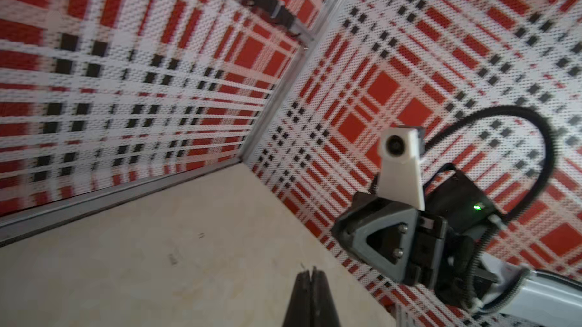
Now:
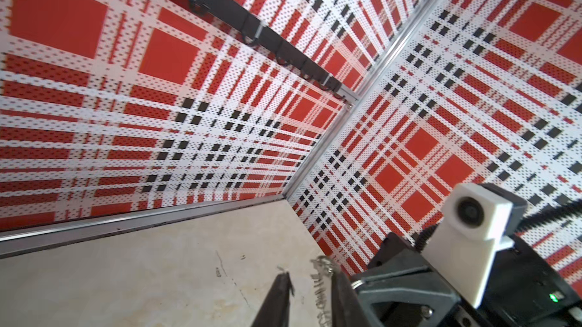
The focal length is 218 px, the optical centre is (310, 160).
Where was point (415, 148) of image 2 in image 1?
[377, 93]
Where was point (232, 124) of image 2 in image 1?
[154, 75]
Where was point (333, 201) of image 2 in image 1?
[295, 158]
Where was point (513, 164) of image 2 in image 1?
[468, 102]
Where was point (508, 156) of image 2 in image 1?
[465, 95]
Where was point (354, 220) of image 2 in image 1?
[319, 175]
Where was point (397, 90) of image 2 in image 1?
[357, 27]
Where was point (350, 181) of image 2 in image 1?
[312, 135]
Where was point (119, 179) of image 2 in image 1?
out of view
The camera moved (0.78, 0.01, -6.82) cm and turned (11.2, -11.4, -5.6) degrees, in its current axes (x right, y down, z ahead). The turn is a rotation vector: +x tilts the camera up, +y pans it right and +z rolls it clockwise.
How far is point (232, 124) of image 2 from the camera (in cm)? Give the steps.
In image 1: (154, 75)
Lens distortion: small
Corrected for the turn = (154, 75) rotated by (-11.2, 11.4, 5.6) degrees = (224, 117)
Disparity in x = 224 - 232 = -8 px, too small to triangulate
Depth ~ 52.5 cm
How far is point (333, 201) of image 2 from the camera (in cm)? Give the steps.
In image 1: (295, 158)
Lens distortion: small
Corrected for the turn = (295, 158) rotated by (-11.2, 11.4, 5.6) degrees = (337, 202)
Disparity in x = 337 - 333 = 4 px, too small to triangulate
Depth ~ 83.2 cm
